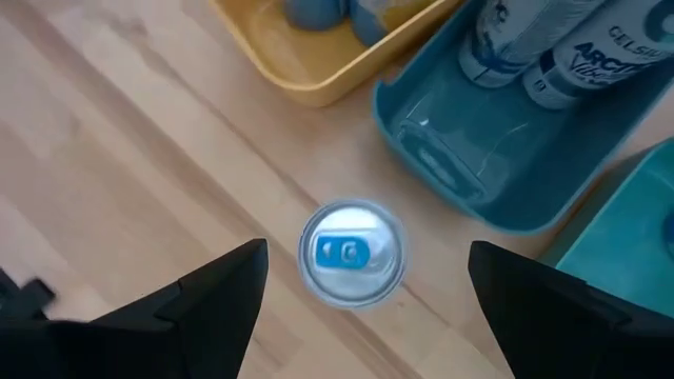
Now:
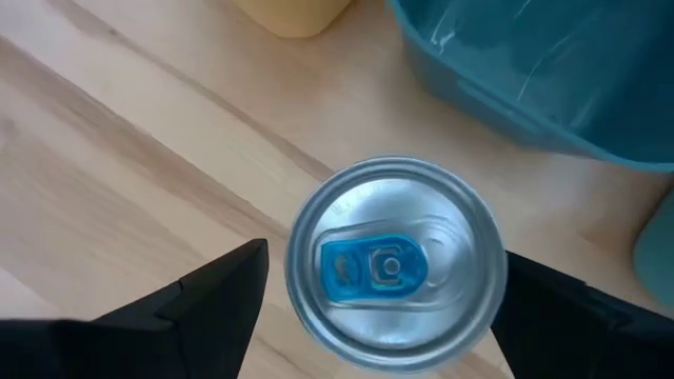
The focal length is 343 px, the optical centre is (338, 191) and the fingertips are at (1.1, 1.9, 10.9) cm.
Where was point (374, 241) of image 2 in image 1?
[345, 238]
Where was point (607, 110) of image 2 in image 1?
[508, 195]
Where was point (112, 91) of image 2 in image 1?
[163, 114]
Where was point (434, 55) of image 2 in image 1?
[393, 144]
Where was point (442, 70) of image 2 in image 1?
[400, 151]
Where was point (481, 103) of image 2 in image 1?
[423, 176]
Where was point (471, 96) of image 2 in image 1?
[417, 170]
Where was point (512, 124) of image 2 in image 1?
[442, 193]
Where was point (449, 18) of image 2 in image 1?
[419, 113]
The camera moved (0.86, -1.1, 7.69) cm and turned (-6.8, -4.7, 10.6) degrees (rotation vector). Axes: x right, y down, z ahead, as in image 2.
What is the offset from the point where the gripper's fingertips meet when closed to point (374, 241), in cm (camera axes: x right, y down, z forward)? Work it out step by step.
Same point in image 1: (345, 238)
Lens distortion: small
Corrected for the turn = (345, 238) rotated by (6.8, 4.7, -10.6) degrees = (378, 193)
Parallax in y = 193 - 241 = -48 px
Pixels from centre = 193 - 191 = 2 px
Depth = (focal length * move down - pixels from centre * move ahead) / parallax = (343 * (-1.1) - 2 * 7.69) / (-48) = (-377.3 - 15.38) / (-48) = -392.68 / (-48) = 8.2 cm
Right of the camera = (x - centre x) * depth / focal length = (374 - 338) * 8.2 / 343 = 0.9 cm
Down from the camera = (y - centre y) * depth / focal length = (241 - 191) * 8.2 / 343 = 1.2 cm
From the fingertips = (right, down, depth) - fingertips = (0.9, 1.2, 8.2) - (1.1, 1.9, 10.9) = (-0.2, -0.7, -2.7) cm
Would the fingertips close on that exact spot? maybe
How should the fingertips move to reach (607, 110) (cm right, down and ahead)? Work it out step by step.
Same point in image 1: (508, 195)
Lens distortion: small
Corrected for the turn = (508, 195) rotated by (6.8, 4.7, -10.6) degrees = (541, 118)
Parallax in x = 541 - 607 = -66 px
Pixels from centre = 541 - 338 = 203 px
Depth = (focal length * move right - pixels from centre * move ahead) / parallax = (343 * 0.86 - 203 * 7.69) / (-66) = (294.98 - 1561.07) / (-66) = -1266.09 / (-66) = 19.2 cm
Right of the camera ≈ 15.3 cm
Down from the camera ≈ -4.6 cm
From the fingertips = (right, down, depth) - fingertips = (15.3, -4.6, 19.2) - (1.1, 1.9, 10.9) = (14.2, -6.5, 8.3) cm
Would the fingertips close on that exact spot? no
